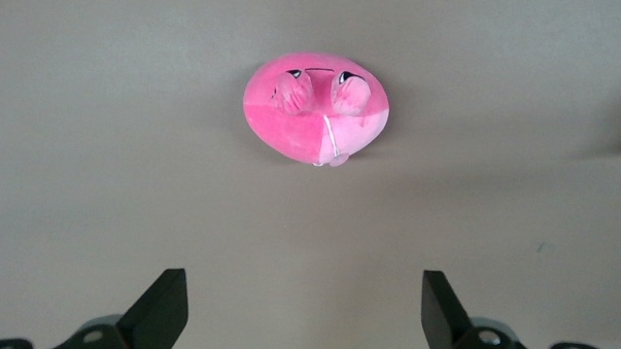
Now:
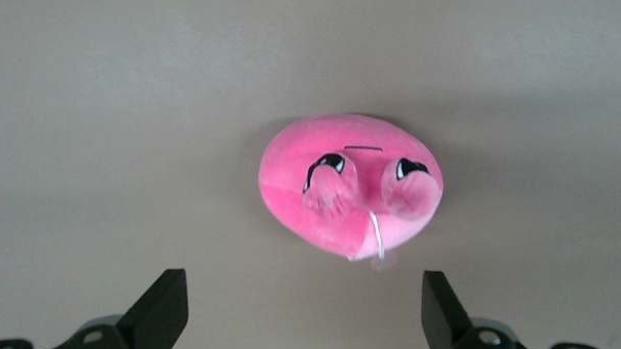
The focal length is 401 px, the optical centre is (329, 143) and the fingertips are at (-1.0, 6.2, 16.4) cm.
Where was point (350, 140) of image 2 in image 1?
[309, 64]
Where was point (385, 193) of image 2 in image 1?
[332, 96]
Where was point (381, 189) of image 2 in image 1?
[330, 96]
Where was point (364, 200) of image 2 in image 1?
[318, 105]
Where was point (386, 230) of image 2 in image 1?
[337, 131]
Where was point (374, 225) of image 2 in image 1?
[327, 127]
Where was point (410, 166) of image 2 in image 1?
[350, 75]
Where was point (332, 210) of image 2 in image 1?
[290, 103]
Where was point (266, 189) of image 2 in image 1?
[248, 109]
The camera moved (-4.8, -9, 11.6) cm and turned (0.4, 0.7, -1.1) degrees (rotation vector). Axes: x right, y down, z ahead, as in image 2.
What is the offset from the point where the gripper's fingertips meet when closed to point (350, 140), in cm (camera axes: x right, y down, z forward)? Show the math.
Match in image 1: (309, 64)
Lens distortion: small
Corrected for the turn = (309, 64) rotated by (-0.4, -0.7, 1.1) degrees = (306, 66)
Shift in y = 66 - 140 = -74 px
Pixels from centre = 66 - 143 = -77 px
Depth = (focal length * move down - pixels from centre * move ahead) / shift = (401 * (-9) - (-77) * 11.6) / (-74) = (-3609 - (-893.2)) / (-74) = -2715.8 / (-74) = 36.7 cm
Right of the camera = (x - centre x) * depth / focal length = (350 - 329) * 36.7 / 401 = 1.9 cm
Down from the camera = (y - centre y) * depth / focal length = (140 - 143) * 36.7 / 401 = -0.3 cm
From the fingertips = (right, down, depth) - fingertips = (1.9, -0.3, 36.7) - (-1.0, 6.2, 16.4) = (2.9, -6.5, 20.3) cm
If I closed now, would that point be between the fingertips? no
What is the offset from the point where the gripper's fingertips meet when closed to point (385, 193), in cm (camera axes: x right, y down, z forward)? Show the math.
Match in image 1: (332, 96)
Lens distortion: small
Corrected for the turn = (332, 96) rotated by (-0.4, -0.7, 1.1) degrees = (328, 99)
Shift in y = 99 - 193 = -94 px
Pixels from centre = 99 - 143 = -44 px
Depth = (focal length * move down - pixels from centre * move ahead) / shift = (401 * (-9) - (-44) * 11.6) / (-94) = (-3609 - (-510.4)) / (-94) = -3098.6 / (-94) = 33.0 cm
Right of the camera = (x - centre x) * depth / focal length = (385 - 329) * 33.0 / 401 = 4.6 cm
Down from the camera = (y - centre y) * depth / focal length = (193 - 143) * 33.0 / 401 = 4.1 cm
From the fingertips = (right, down, depth) - fingertips = (4.6, 4.1, 33.0) - (-1.0, 6.2, 16.4) = (5.6, -2.1, 16.6) cm
If I closed now, would that point be between the fingertips? no
